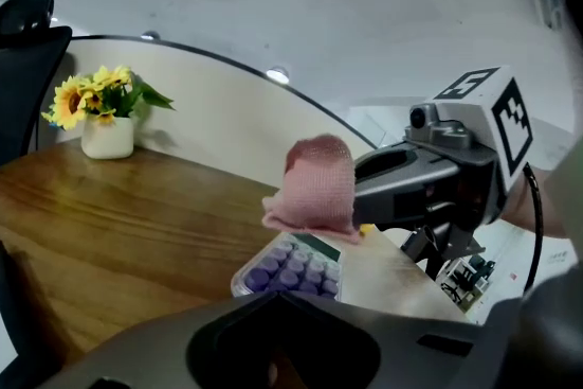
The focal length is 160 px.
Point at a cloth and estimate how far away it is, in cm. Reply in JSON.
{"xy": [313, 200], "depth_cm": 9.3}
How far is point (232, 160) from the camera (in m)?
0.41
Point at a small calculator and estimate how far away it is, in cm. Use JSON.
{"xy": [302, 263], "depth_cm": 15.0}
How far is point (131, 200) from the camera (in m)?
0.16
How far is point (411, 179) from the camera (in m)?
0.08
